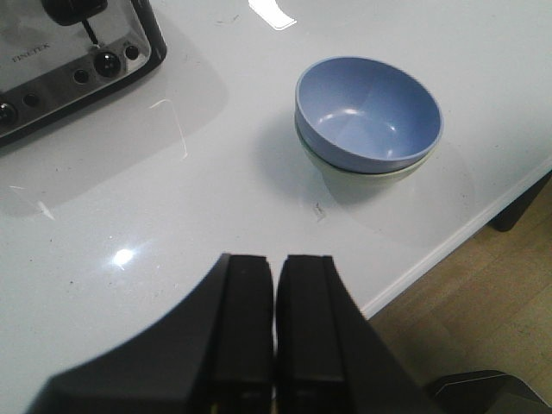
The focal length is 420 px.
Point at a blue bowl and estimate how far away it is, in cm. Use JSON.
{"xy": [366, 116], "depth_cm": 43.3}
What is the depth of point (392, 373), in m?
0.07
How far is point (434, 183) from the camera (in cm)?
41.4
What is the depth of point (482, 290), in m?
1.14
